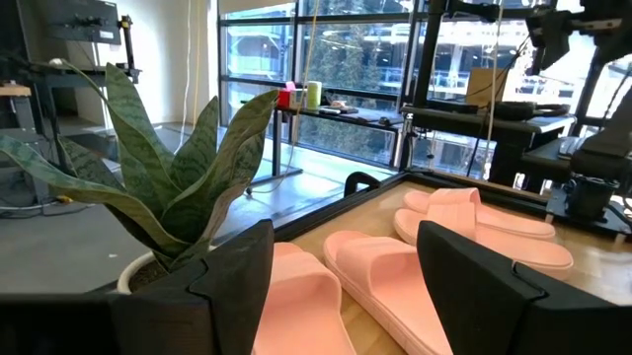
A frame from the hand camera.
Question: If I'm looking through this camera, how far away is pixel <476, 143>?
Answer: About 1063 mm.

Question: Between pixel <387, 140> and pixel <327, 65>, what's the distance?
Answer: About 1327 mm.

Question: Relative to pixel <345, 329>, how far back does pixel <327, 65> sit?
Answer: About 3918 mm.

